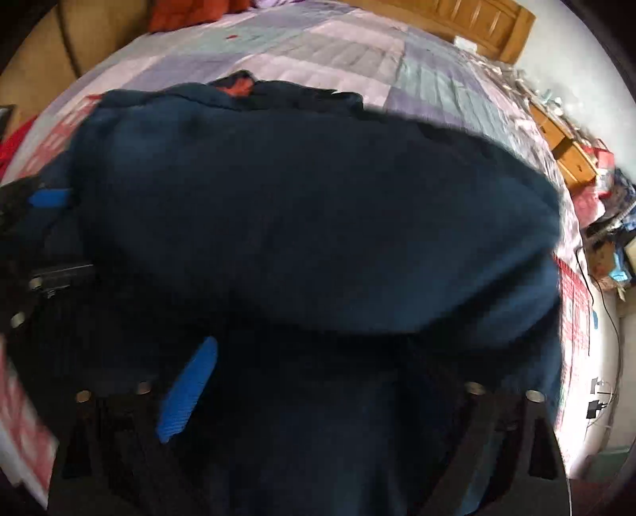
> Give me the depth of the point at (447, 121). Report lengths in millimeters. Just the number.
356
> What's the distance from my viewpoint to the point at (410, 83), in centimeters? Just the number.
40.2
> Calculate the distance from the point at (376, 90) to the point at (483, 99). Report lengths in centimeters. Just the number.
44.9
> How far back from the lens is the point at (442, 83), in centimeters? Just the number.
44.5
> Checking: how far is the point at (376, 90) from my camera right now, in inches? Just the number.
14.2
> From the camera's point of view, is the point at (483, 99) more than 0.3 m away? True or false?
True.
